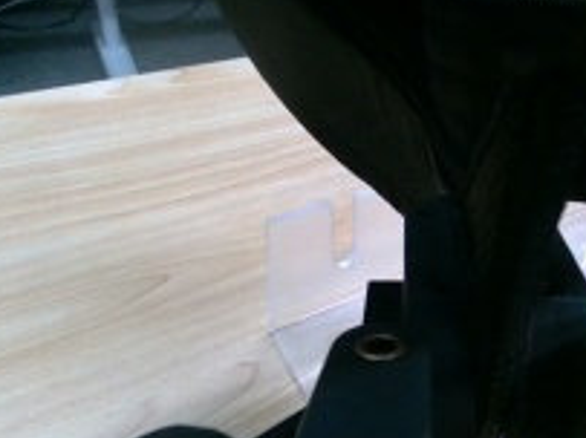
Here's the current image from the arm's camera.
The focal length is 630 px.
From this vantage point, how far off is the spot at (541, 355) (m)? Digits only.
0.076
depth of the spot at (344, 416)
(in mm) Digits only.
63
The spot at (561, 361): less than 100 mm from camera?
yes
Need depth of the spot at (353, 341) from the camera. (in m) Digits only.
0.076
